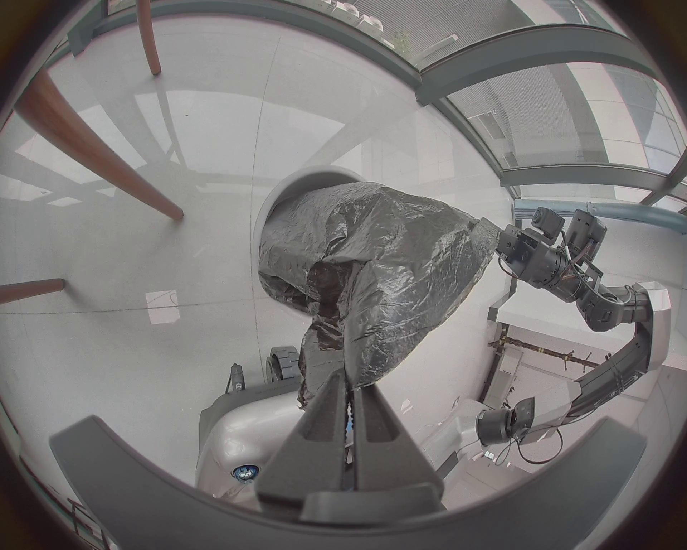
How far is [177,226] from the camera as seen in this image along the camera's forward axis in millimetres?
298

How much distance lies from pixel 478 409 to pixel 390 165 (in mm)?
770

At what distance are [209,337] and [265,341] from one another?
136 millimetres

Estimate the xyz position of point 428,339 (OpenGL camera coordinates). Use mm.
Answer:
(441, -334, -893)

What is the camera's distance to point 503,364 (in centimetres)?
202.8

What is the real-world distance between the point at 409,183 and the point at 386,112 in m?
0.29

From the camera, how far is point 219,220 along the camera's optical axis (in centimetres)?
34.5

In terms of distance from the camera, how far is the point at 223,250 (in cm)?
36.0

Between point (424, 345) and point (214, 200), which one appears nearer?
point (214, 200)

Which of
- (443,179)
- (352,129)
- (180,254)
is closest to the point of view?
(180,254)

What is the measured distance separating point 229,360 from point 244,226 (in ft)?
1.05

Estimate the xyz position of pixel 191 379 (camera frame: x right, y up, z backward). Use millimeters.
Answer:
(-362, -245, -327)

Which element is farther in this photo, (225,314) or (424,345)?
(424,345)

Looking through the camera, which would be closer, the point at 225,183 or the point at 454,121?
the point at 225,183

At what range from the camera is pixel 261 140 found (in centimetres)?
35.8

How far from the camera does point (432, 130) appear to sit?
0.70 m

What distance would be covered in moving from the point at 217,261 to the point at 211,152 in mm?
245

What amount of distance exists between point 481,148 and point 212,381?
1.94m

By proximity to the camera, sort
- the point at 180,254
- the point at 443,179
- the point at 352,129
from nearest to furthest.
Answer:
1. the point at 180,254
2. the point at 352,129
3. the point at 443,179

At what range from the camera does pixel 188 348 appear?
32.5 cm

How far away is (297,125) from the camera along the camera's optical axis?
15.53 inches

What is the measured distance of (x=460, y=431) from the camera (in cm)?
28.1

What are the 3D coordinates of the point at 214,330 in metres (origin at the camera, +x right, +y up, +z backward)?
(-0.295, -0.123, -0.360)
